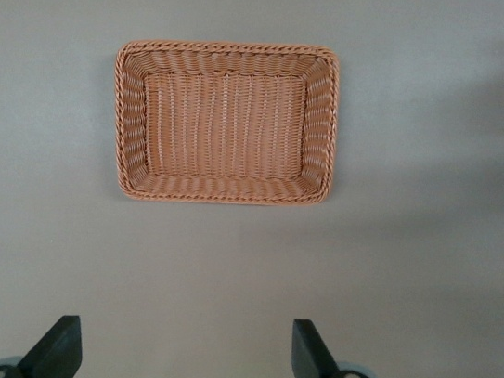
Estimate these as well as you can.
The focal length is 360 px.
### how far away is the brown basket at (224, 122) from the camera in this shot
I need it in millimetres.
approximately 620 mm

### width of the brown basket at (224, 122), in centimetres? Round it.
approximately 34 cm

